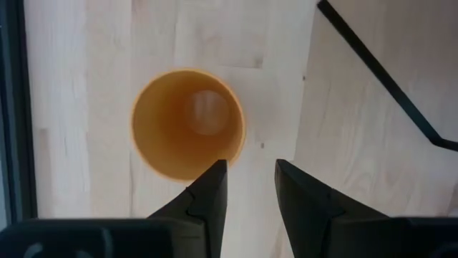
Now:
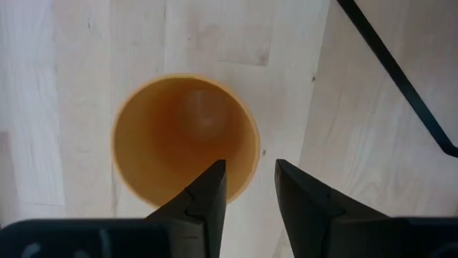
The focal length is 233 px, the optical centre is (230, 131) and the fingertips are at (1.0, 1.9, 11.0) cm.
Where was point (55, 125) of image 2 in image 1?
[84, 123]
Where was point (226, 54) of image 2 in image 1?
[227, 59]
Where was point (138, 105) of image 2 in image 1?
[151, 96]
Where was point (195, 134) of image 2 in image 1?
[200, 128]
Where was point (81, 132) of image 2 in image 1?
[105, 128]
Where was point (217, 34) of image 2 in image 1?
[219, 42]
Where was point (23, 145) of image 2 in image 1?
[58, 140]
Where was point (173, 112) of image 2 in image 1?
[181, 108]
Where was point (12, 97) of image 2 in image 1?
[52, 99]
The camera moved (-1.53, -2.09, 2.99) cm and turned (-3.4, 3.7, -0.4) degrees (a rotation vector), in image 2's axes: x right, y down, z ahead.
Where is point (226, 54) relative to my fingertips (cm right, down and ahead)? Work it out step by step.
Same point in image 1: (227, 59)
Lens distortion: small
Corrected for the turn = (227, 59) rotated by (3.4, -3.7, 0.4) degrees = (212, 43)
Shift in x = 212 − 226 = -14 px
Pixels from centre = 212 − 230 = -18 px
Depth = (focal length × move right − pixels from centre × move ahead) / shift = (233 × (-1.53) − (-18) × 2.99) / (-14) = (-356.49 − (-53.82)) / (-14) = -302.67 / (-14) = 21.6 cm
Right of the camera = (x − centre x) × depth / focal length = (226 − 230) × 21.6 / 233 = -0.4 cm
Down from the camera = (y − centre y) × depth / focal length = (54 − 131) × 21.6 / 233 = -7.1 cm
From the fingertips = (right, down, depth) − fingertips = (-0.4, -7.1, 21.6) − (1.0, 1.9, 11.0) = (-1.4, -9.0, 10.6) cm
Would the fingertips close on that exact spot? no
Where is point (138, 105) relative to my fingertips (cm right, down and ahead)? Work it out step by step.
Same point in image 1: (151, 96)
Lens distortion: small
Corrected for the turn = (151, 96) rotated by (3.4, -3.7, 0.4) degrees = (133, 80)
Shift in y = 80 − 105 = -25 px
Pixels from centre = 80 − 131 = -51 px
Depth = (focal length × move down − pixels from centre × move ahead) / shift = (233 × (-2.09) − (-51) × 2.99) / (-25) = (-486.97 − (-152.49)) / (-25) = -334.48 / (-25) = 13.4 cm
Right of the camera = (x − centre x) × depth / focal length = (138 − 230) × 13.4 / 233 = -5.3 cm
Down from the camera = (y − centre y) × depth / focal length = (105 − 131) × 13.4 / 233 = -1.5 cm
From the fingertips = (right, down, depth) − fingertips = (-5.3, -1.5, 13.4) − (1.0, 1.9, 11.0) = (-6.3, -3.4, 2.4) cm
Would the fingertips close on that exact spot? no
